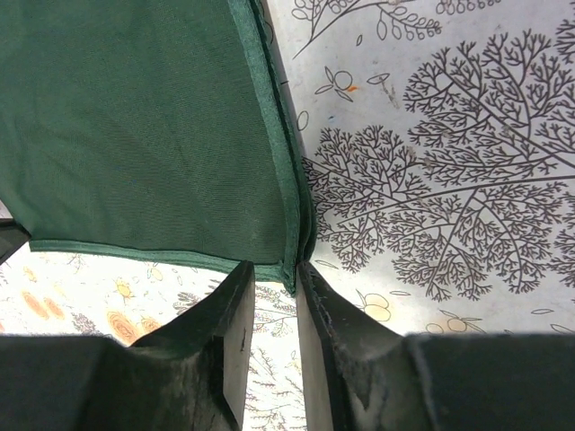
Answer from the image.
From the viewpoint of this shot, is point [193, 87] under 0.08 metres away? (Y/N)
N
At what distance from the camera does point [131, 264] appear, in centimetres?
Around 23.8 centimetres.
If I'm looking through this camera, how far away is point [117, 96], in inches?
I'd say 6.6 inches.
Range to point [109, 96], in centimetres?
Estimated at 17.0 centimetres.
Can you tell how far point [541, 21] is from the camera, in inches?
Close to 3.6 inches.
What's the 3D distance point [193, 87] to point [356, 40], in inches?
It comes to 2.5 inches.
